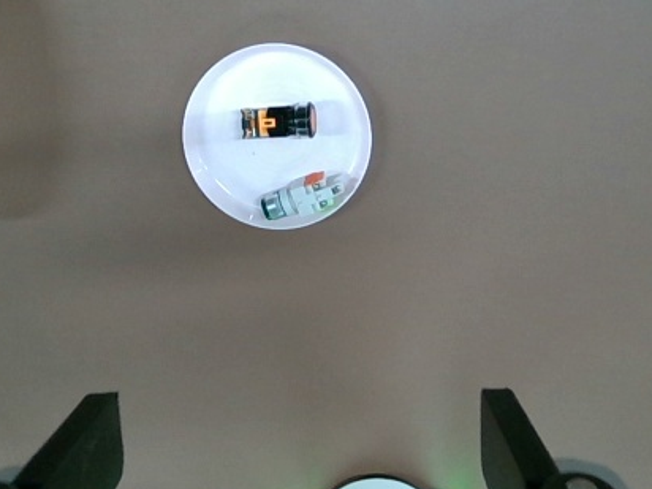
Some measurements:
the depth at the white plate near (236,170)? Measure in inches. Approximately 24.4 inches.
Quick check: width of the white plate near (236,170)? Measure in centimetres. Maybe 18.5 centimetres.
